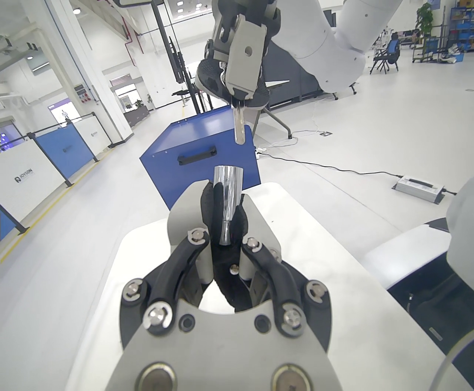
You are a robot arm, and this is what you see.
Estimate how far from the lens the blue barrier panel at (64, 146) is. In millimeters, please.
3719
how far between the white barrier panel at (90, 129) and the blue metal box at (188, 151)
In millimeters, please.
5843
